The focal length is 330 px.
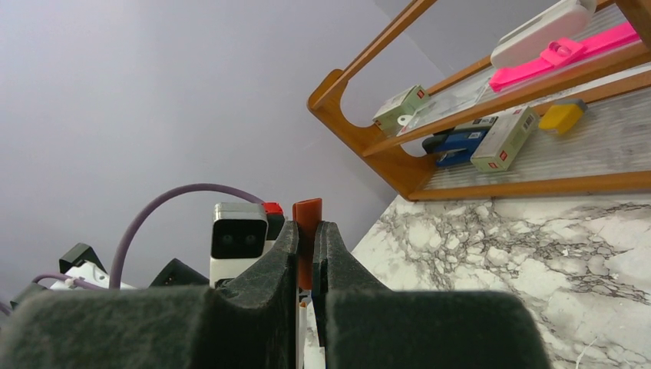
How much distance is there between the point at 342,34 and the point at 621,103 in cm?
56.2

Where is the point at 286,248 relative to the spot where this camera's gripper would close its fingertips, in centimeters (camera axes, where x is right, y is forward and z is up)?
(-0.6, -4.3, -0.1)

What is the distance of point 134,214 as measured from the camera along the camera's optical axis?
716 mm

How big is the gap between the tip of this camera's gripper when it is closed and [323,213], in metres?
0.665

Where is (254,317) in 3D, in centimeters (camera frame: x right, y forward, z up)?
(-1.0, 4.6, -1.8)

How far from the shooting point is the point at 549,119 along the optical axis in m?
0.483

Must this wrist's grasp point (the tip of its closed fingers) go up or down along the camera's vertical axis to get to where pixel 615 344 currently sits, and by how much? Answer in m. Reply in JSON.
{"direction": "down", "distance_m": 0.109}

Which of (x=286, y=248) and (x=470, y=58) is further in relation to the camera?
(x=470, y=58)

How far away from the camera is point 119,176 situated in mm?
704

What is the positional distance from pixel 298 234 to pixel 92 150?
74.6cm

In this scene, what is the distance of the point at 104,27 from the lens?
0.676m

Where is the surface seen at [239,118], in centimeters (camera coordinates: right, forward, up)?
(-20.0, 75.1, 15.3)

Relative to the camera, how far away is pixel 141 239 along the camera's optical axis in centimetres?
71.9

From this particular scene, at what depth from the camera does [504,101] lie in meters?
0.343

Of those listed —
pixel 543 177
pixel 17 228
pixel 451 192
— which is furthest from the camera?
pixel 17 228

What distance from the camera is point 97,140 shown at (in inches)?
27.14

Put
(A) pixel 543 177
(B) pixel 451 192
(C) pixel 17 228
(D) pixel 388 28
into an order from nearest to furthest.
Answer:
(D) pixel 388 28 → (A) pixel 543 177 → (B) pixel 451 192 → (C) pixel 17 228

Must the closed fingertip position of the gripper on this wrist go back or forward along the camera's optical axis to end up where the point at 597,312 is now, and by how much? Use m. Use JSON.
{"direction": "forward", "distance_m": 0.143}

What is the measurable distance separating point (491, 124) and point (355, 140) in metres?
0.245

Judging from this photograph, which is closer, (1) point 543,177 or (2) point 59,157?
(1) point 543,177

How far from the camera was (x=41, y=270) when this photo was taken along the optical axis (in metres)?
0.682

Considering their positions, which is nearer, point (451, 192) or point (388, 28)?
point (388, 28)

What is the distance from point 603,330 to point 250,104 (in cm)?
69.8

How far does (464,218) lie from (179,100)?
62.1 centimetres

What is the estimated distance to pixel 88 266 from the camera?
0.412 m

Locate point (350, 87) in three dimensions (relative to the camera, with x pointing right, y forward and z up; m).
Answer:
(0.054, 0.802, 0.240)

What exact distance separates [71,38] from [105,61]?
0.073m
